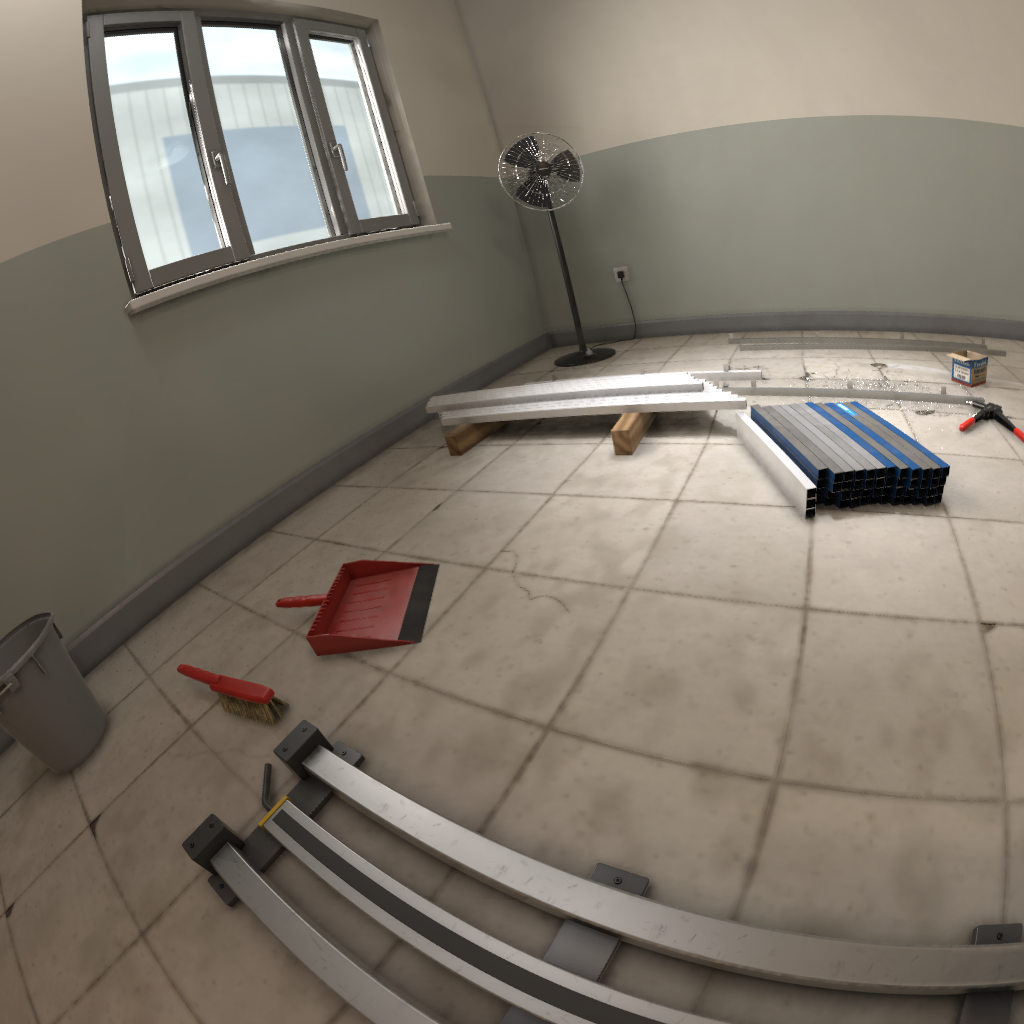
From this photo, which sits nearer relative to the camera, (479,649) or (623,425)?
(479,649)

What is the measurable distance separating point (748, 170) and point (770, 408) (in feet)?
5.418

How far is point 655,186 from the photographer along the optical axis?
2096 millimetres

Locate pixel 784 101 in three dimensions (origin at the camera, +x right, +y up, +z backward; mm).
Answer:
(1293, 1948, -1507)

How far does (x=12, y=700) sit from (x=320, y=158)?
2.043m

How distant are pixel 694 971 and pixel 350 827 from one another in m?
0.438

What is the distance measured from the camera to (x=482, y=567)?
0.986m

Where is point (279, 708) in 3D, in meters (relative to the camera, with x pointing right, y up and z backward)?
(-0.402, -0.339, -0.741)

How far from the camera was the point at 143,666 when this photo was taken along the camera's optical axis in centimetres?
93.5

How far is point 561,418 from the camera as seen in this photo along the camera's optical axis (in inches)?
65.91

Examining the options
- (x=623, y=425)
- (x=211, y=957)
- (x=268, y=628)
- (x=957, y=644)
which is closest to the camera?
(x=211, y=957)

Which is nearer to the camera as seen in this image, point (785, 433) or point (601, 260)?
point (785, 433)

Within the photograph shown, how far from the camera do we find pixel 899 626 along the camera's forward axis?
0.549 metres

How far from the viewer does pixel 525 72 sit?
199.5 centimetres

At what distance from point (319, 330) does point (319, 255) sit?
291 millimetres

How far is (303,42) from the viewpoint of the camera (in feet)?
4.158

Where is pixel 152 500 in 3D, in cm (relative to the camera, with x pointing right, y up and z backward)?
(-102.0, 3.3, -114.3)

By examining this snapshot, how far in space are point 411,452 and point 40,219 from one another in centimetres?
149.2

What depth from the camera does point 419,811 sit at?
1.601 feet

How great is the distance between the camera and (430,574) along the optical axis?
3.295 feet

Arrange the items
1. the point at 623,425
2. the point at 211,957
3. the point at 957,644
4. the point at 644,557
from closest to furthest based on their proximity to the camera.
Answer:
the point at 211,957, the point at 957,644, the point at 644,557, the point at 623,425

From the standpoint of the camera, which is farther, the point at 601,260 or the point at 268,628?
the point at 601,260

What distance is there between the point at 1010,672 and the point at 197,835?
110.6cm
